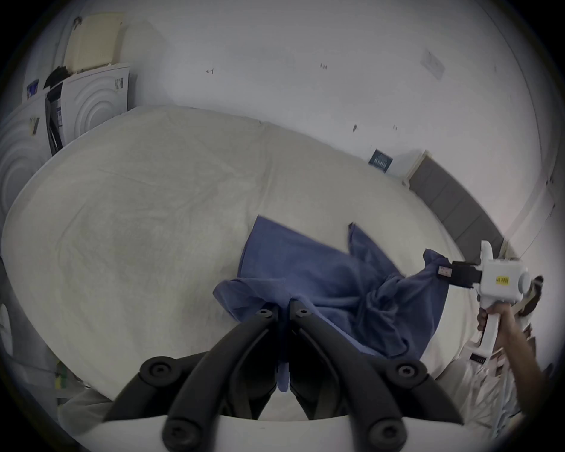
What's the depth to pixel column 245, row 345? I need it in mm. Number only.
62
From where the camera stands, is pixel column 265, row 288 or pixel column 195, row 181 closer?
pixel column 265, row 288
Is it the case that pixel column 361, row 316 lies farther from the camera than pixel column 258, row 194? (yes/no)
No.
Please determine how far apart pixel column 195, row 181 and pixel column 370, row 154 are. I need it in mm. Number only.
1169
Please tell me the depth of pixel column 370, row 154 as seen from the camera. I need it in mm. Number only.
1054
